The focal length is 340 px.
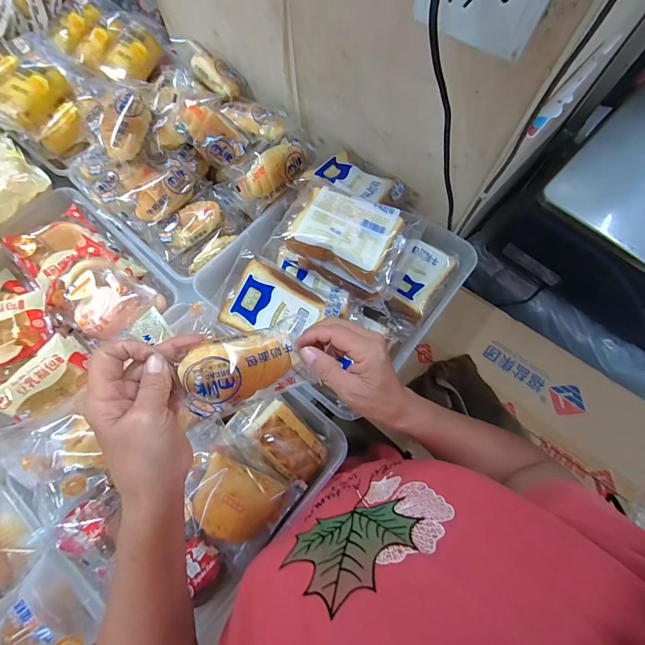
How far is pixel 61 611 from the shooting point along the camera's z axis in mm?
315

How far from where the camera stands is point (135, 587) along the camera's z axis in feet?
0.75

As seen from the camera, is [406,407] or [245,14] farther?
[245,14]

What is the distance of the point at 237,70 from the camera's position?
488 millimetres

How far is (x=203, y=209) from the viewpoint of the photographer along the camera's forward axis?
474mm

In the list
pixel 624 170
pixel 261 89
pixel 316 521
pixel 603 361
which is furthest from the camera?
pixel 261 89

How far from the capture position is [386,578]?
222mm

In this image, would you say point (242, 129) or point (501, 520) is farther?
point (242, 129)

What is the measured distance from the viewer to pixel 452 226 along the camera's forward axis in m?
0.45

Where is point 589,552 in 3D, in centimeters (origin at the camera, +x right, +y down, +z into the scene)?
(14.9, 12.8, 19.2)

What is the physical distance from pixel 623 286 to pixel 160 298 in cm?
60.2

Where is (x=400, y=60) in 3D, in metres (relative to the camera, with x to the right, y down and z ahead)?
(0.074, -0.249, 0.327)

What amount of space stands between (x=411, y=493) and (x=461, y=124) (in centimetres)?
35.0

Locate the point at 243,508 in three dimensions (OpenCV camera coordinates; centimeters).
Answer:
(-8.0, 18.9, 34.8)

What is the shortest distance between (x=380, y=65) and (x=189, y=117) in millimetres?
241

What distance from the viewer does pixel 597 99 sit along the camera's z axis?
18.80 inches

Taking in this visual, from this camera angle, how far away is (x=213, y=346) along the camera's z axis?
26.8 centimetres

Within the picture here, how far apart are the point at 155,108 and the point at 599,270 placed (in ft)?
1.99

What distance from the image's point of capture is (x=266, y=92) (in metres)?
0.50

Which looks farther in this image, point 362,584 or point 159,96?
point 159,96

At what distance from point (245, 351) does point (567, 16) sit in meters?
0.32

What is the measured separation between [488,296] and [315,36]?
429 mm

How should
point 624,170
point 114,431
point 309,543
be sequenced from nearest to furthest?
point 114,431 → point 309,543 → point 624,170
